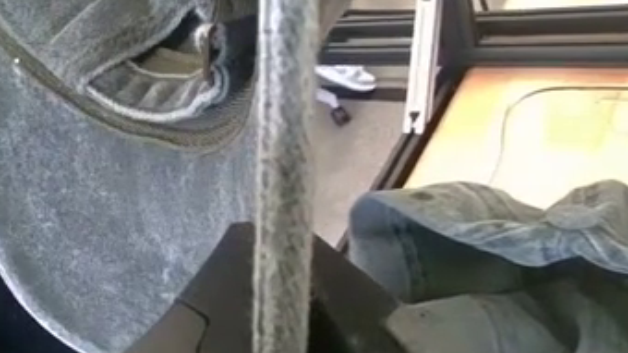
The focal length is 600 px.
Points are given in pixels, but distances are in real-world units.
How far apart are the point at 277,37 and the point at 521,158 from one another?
1.711 feet

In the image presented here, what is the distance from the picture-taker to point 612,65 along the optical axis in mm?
600

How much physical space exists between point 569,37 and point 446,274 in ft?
1.303

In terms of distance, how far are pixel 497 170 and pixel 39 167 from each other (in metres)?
0.454

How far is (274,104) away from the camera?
64 millimetres

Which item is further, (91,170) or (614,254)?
(614,254)

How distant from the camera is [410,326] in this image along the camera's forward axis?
0.074 meters

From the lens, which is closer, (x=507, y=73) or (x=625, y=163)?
(x=625, y=163)

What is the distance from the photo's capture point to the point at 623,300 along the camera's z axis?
0.299 metres

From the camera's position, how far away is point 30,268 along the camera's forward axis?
0.166 metres

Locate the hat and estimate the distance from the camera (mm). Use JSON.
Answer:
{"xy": [287, 170], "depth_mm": 65}

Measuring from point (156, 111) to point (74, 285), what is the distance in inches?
2.53

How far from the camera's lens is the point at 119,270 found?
163mm

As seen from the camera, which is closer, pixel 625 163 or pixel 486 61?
pixel 625 163

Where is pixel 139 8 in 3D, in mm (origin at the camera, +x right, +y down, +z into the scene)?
(-43, -41, 141)

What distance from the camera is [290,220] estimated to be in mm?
67

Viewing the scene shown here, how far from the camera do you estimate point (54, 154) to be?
160 mm

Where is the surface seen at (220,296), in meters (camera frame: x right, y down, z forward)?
(-0.012, 0.016, 0.077)
